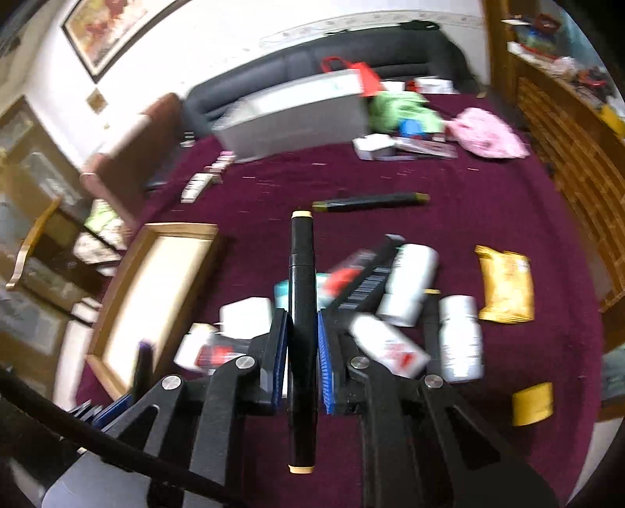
Input: I need to know which is nearer the camera, the surface at (352, 144) or the surface at (228, 382).
A) the surface at (352, 144)
B) the surface at (228, 382)
Output: B) the surface at (228, 382)
Input: What's the front-to-back distance from the surface at (315, 163) to the surface at (117, 184), relative to the camera?
A) 50.3 inches
B) 183.7 inches
C) 26.3 inches
D) 96.1 inches
Output: C) 26.3 inches
Input: Which is further off, the surface at (228, 305) or the surface at (287, 136)?
A) the surface at (228, 305)
B) the surface at (287, 136)
Output: B) the surface at (287, 136)
Input: Can you tell how far the surface at (164, 337) is from the camera?
A) 16.3 inches
B) 10.1 inches
C) 42.2 inches
D) 26.2 inches
Output: B) 10.1 inches
Input: Determine the distance from the surface at (164, 337) to the surface at (287, 136).
A) 140.0 inches
B) 15.1 inches
C) 31.7 inches
D) 66.6 inches
Output: B) 15.1 inches
